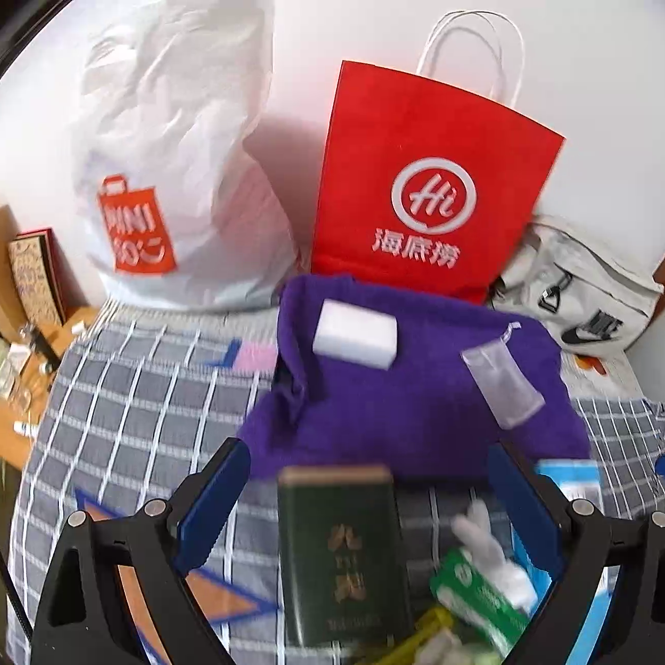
If only the left half of the picture were kept, would the part of the white plastic shopping bag at column 169, row 179 be cropped out?
(A) no
(B) yes
A
Which would need a smaller patch of clear table to be put down, the white sponge block at column 355, row 335 or the purple towel at column 400, row 399?
(A) the white sponge block
(B) the purple towel
A
Which vertical edge of the picture, right or left, is furthest from the green packet at column 482, row 603?
(A) right
(B) left
B
Setting something down next to the white sponge block at column 355, row 335 but not between the white sponge block at column 355, row 335 and the green packet at column 482, row 603, which side of the white sponge block at column 355, row 335 should it go, left or right?
(A) left
(B) right
A
If both were equally far from the lens, would the white sponge block at column 355, row 335 block less of the view behind it than the purple towel at column 400, row 399?
(A) no
(B) yes
B
